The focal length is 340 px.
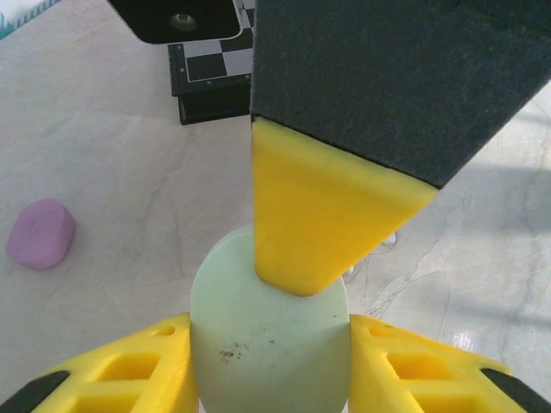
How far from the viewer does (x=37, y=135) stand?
364mm

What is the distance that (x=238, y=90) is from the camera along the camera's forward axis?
0.352m

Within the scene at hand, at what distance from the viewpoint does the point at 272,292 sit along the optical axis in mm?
79

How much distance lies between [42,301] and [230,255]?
0.267m

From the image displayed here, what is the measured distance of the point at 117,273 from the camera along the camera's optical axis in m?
0.283

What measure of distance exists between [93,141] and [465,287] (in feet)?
1.259

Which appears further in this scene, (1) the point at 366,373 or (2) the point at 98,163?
(2) the point at 98,163

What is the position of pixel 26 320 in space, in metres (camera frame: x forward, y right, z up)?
(0.263, -0.192, -0.089)

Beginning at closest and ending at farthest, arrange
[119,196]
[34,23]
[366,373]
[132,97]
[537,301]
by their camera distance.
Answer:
[366,373] < [537,301] < [119,196] < [132,97] < [34,23]

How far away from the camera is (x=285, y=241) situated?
0.070 metres

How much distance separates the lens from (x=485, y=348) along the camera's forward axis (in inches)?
9.89

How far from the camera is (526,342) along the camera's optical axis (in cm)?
25.3

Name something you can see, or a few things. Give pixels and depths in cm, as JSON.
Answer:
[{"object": "purple case", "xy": [41, 232], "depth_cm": 27.4}, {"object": "mint green charging case", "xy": [269, 340], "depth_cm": 7.8}]

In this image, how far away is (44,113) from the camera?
38.1 centimetres

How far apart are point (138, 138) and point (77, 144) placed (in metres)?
0.064

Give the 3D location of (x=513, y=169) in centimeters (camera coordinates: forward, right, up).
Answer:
(33.7, 24.5, 3.8)

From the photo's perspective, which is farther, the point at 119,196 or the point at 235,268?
the point at 119,196
